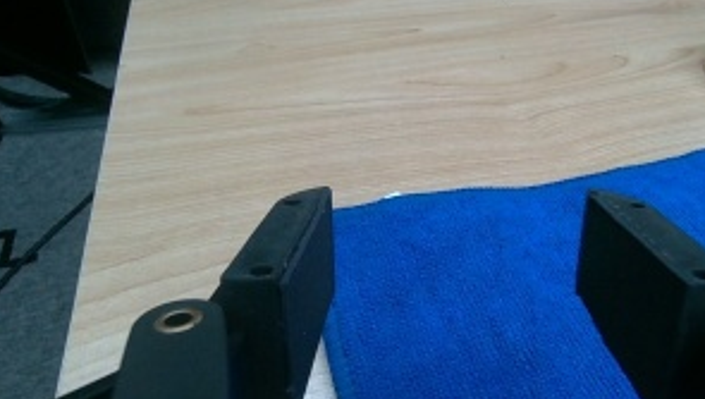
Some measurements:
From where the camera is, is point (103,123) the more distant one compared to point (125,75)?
yes

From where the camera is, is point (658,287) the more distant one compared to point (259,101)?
no

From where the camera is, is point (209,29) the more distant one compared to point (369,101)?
yes

